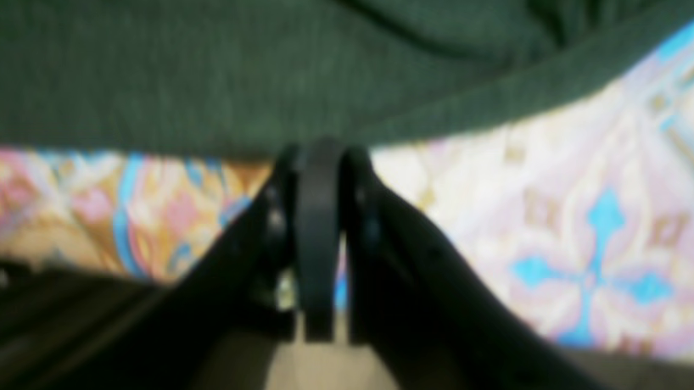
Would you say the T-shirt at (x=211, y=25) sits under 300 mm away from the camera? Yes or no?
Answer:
Yes
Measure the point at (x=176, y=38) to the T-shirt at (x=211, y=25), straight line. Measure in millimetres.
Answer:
Around 12 mm.
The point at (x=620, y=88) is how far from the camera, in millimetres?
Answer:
It's roughly 161 mm from the lens.
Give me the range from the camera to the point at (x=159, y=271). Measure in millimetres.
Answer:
It's 155 mm away.
